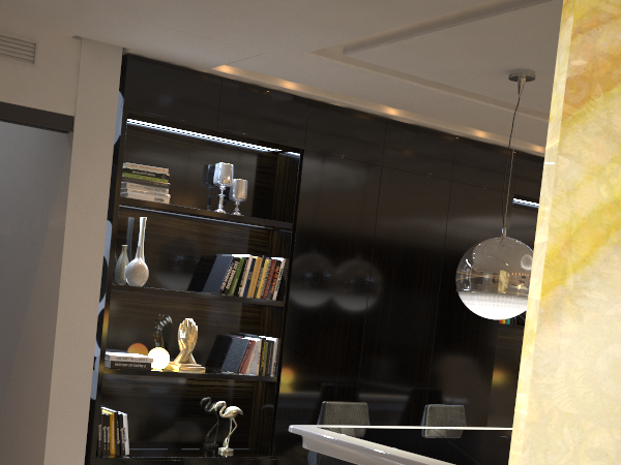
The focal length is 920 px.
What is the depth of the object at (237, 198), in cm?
550.4
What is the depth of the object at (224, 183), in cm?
544.9
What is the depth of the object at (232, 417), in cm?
561.6
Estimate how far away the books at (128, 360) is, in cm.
517.7
